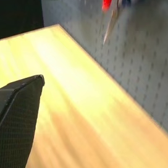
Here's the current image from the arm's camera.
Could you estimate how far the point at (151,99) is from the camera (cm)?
41.0 cm

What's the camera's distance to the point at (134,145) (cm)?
39.5 cm

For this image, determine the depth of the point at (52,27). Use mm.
669 mm

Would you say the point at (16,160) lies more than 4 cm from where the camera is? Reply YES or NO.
YES

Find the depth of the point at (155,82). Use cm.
38.3 cm

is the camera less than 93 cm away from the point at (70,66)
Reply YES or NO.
YES

